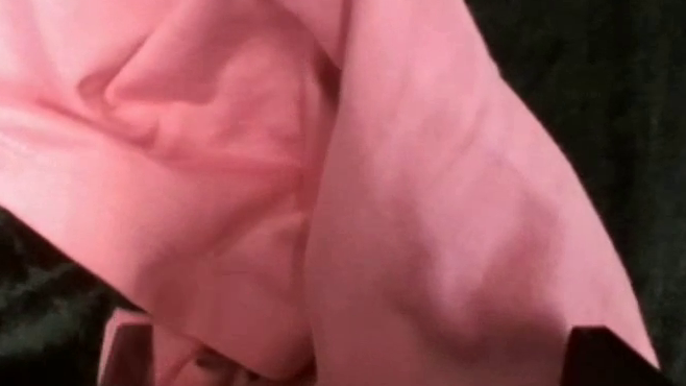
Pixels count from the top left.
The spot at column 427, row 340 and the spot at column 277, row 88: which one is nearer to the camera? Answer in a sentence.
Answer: In the depth comparison of the spot at column 427, row 340 and the spot at column 277, row 88, the closer one is the spot at column 427, row 340.
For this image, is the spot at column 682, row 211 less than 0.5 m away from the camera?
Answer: Yes.
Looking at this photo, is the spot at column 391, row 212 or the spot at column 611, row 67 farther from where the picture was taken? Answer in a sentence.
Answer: When the spot at column 391, row 212 and the spot at column 611, row 67 are compared by camera distance, the farther is the spot at column 611, row 67.
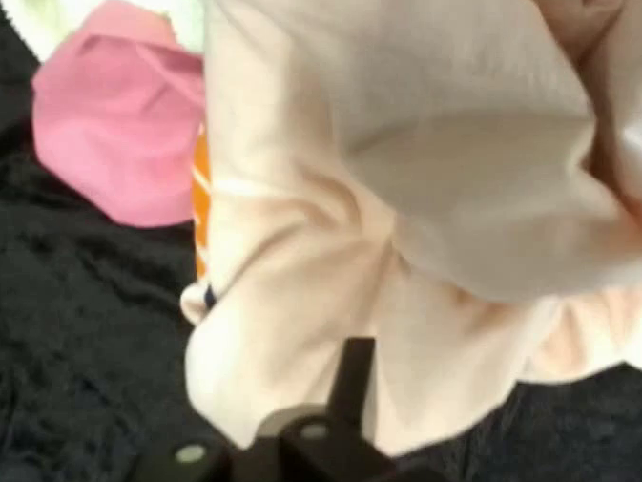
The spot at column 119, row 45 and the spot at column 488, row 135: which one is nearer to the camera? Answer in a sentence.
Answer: In the depth comparison of the spot at column 119, row 45 and the spot at column 488, row 135, the closer one is the spot at column 488, row 135.
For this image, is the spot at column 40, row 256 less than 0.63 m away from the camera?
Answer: Yes.
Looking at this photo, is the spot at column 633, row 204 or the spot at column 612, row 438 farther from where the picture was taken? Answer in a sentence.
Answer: When the spot at column 633, row 204 and the spot at column 612, row 438 are compared by camera distance, the farther is the spot at column 612, row 438.
